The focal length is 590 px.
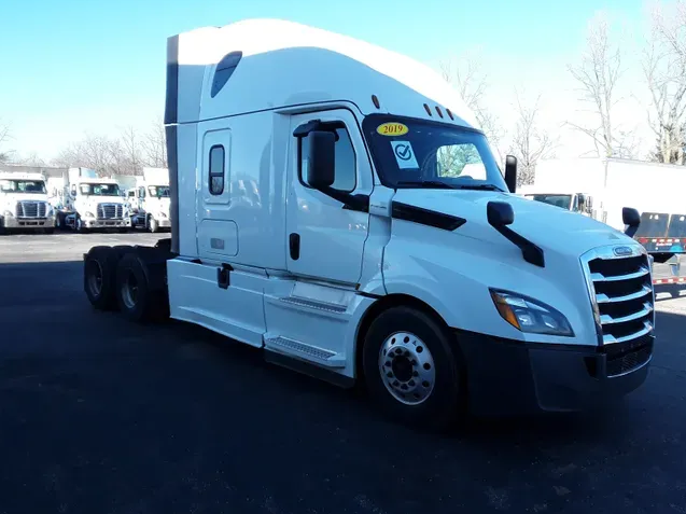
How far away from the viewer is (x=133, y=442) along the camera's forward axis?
4.26m

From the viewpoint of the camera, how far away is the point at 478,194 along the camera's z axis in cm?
494

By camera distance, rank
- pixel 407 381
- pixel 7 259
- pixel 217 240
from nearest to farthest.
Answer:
pixel 407 381 < pixel 217 240 < pixel 7 259

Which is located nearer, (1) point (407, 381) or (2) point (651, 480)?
(2) point (651, 480)

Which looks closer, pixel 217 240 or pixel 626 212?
pixel 626 212

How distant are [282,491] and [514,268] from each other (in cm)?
211

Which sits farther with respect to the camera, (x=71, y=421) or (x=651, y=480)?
(x=71, y=421)

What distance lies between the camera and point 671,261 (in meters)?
10.4

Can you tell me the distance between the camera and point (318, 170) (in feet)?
15.6

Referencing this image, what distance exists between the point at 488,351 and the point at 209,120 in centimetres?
421

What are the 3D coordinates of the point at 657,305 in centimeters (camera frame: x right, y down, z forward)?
(595, 92, 1107)

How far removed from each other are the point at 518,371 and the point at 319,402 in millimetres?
1939

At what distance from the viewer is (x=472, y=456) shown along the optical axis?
13.6ft

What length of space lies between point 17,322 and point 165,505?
5.81 metres

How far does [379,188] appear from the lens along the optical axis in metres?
4.76

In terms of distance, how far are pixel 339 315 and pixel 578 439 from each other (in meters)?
2.11

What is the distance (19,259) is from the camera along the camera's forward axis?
16332 millimetres

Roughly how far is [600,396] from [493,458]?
2.78ft

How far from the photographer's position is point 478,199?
4.69 metres

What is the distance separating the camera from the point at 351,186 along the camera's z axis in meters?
4.95

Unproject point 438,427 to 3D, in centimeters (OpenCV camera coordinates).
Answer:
(72, 128, 441)

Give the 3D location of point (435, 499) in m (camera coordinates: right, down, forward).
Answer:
(0.56, 1.46, 3.53)

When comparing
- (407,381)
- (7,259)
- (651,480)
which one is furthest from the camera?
(7,259)
